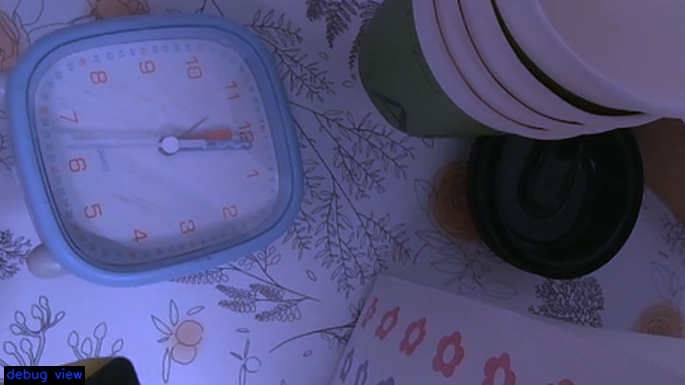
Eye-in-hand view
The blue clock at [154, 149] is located 0.154 m from the end effector's fingertips.
